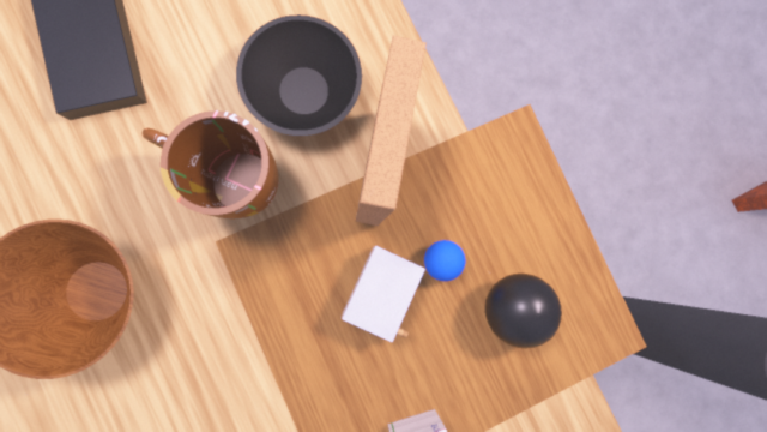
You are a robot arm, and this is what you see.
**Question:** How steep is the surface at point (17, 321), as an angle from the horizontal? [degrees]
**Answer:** 63

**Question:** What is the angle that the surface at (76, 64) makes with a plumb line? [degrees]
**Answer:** 90

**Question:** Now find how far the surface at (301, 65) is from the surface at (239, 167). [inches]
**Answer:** 4.8

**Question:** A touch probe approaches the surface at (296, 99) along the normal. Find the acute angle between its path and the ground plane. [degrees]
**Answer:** 90

